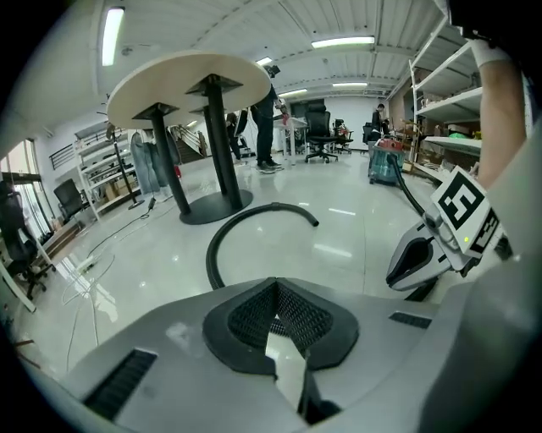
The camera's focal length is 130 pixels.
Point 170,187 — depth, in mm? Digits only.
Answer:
698
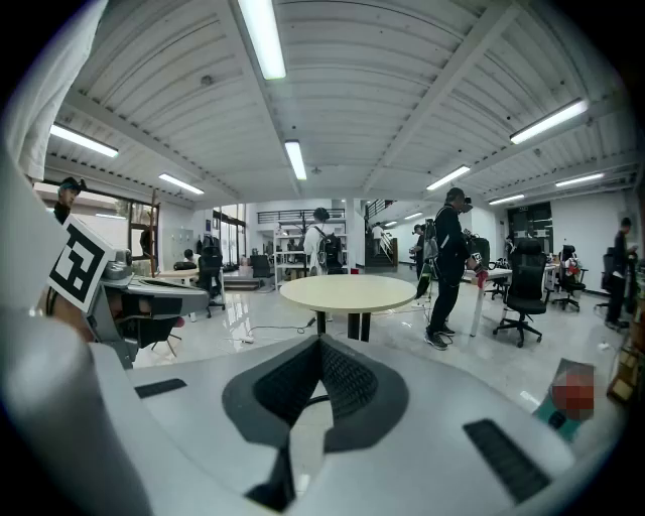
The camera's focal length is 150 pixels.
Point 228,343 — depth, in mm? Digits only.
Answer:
1501
